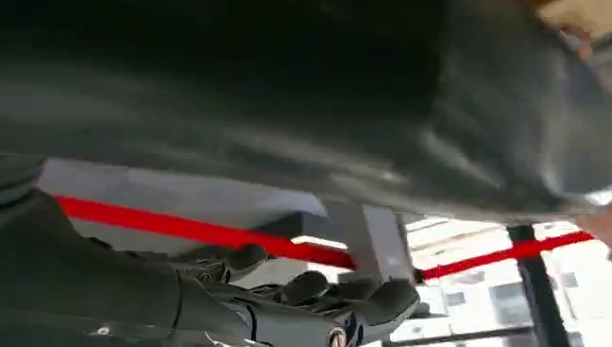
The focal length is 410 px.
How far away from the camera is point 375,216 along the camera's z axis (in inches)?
53.56

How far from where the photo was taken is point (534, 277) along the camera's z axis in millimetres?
3094

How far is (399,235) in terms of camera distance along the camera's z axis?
4.789 feet

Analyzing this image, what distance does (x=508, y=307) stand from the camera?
3.212 metres

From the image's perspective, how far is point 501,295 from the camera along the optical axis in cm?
326.6

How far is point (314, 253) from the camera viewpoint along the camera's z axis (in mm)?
1184

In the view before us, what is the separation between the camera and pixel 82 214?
0.748 m
